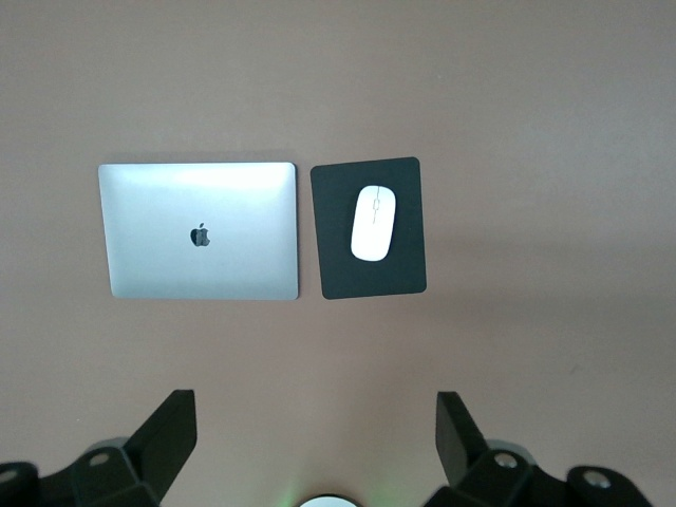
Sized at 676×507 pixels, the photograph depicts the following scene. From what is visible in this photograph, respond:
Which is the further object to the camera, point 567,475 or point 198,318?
point 198,318

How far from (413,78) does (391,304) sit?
1.113 ft

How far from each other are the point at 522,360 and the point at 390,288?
0.807ft

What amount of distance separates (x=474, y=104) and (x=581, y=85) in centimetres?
15.2

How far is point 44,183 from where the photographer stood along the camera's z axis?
635mm

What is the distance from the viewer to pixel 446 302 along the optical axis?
0.646m

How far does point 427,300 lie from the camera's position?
64.7cm

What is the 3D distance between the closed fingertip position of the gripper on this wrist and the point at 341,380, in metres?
0.532

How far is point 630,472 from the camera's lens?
0.688 metres

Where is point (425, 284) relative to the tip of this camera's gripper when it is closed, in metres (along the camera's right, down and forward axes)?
(0.142, -0.021, 0.478)

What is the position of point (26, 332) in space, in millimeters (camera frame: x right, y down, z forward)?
(-529, 125, 682)

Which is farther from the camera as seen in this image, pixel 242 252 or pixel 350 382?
pixel 350 382

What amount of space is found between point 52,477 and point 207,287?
0.562m

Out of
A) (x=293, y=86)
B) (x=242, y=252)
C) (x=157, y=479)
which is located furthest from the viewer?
(x=242, y=252)

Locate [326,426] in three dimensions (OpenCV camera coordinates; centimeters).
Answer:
(-2.4, 28.5, 69.3)

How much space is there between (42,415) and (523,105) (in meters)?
0.937

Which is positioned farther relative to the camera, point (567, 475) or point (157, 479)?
point (157, 479)

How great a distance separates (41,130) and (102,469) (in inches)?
27.61

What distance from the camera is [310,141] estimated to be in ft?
1.997

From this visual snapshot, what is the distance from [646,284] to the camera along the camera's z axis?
62.8cm

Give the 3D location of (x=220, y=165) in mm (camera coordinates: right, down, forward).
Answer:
(-182, -139, 614)

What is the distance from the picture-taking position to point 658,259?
2.037 feet

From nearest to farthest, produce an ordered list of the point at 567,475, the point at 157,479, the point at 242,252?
the point at 567,475, the point at 157,479, the point at 242,252

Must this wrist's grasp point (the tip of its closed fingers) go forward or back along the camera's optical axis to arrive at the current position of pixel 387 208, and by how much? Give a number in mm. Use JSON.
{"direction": "forward", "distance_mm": 438}

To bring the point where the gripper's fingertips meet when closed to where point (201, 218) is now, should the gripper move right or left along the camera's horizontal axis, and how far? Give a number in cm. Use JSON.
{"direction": "left", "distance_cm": 20.5}

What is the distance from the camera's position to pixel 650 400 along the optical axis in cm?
66.3

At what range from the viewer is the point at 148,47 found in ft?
1.945
